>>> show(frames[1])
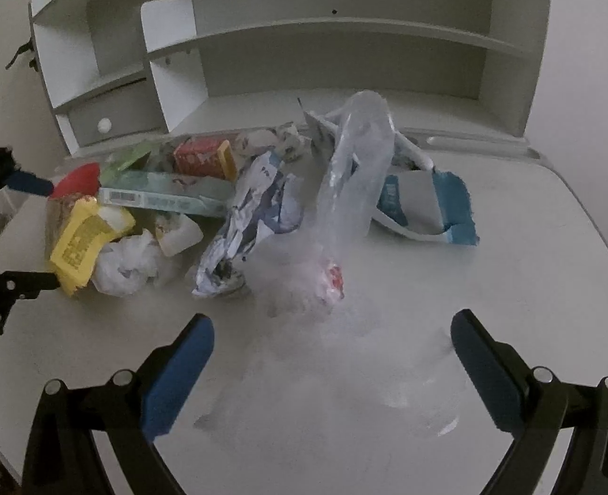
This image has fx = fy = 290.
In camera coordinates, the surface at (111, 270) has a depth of 165 millimetres.
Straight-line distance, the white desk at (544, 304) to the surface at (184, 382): 219 millimetres.
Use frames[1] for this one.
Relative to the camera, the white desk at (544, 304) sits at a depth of 151 millimetres.
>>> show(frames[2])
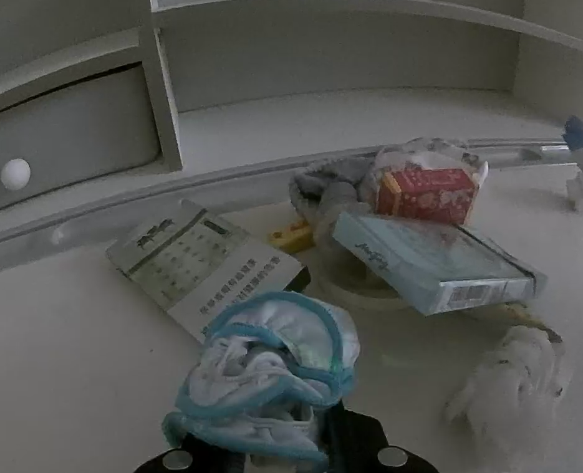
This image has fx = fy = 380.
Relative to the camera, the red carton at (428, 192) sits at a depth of 173 millimetres.
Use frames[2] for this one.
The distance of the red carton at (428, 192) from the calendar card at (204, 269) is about 114 millimetres.
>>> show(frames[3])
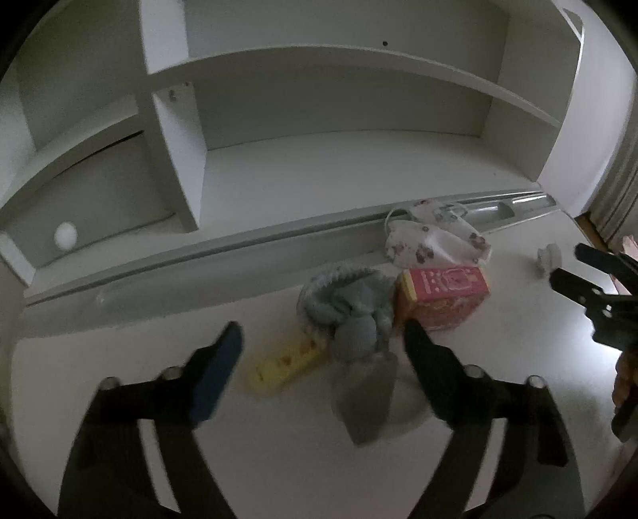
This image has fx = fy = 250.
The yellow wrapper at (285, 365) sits 135 millimetres from the camera.
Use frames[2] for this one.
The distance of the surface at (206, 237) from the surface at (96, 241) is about 88 millimetres.
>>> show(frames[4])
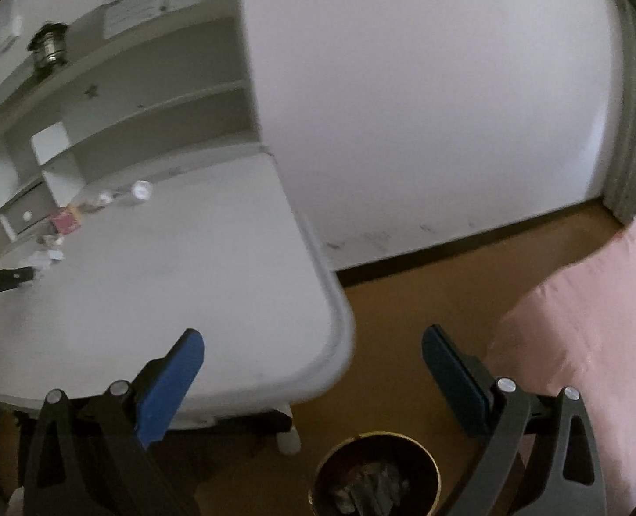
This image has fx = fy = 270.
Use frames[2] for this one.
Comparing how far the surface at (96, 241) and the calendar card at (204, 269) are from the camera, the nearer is the calendar card at (204, 269).
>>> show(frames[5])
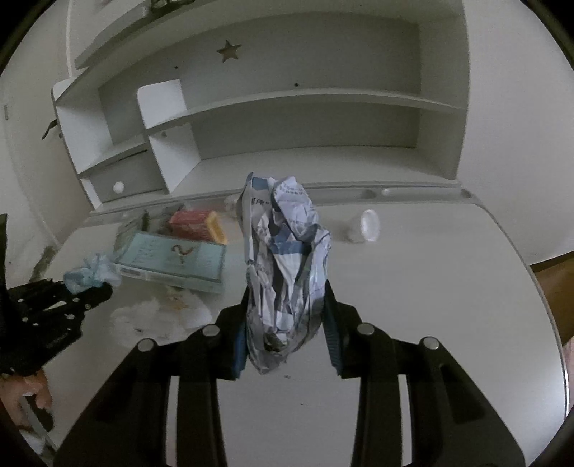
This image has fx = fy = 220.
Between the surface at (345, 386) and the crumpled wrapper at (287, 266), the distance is 133 millimetres.
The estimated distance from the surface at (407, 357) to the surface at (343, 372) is 25 millimetres.
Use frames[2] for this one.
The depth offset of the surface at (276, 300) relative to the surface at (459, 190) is -67 millimetres.
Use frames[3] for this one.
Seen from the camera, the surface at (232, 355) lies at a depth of 95 millimetres.
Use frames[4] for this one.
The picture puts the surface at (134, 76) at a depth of 408 millimetres.
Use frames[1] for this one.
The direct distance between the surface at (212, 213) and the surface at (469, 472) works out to 228 millimetres.
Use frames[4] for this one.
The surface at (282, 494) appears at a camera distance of 558 millimetres.
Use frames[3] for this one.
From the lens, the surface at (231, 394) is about 125 millimetres away.
